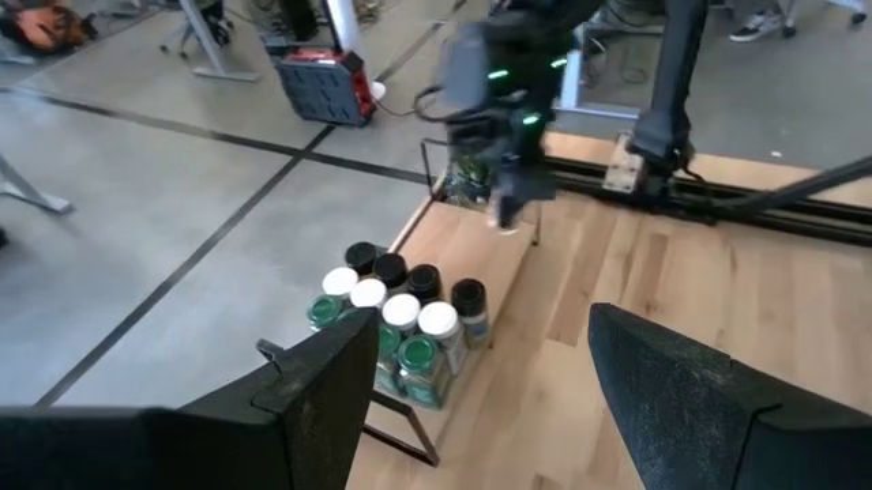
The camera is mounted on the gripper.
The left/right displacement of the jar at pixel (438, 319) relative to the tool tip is 1.3cm to the left.
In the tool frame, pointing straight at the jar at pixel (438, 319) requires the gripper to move down.
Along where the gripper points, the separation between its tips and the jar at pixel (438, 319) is 35.9cm.
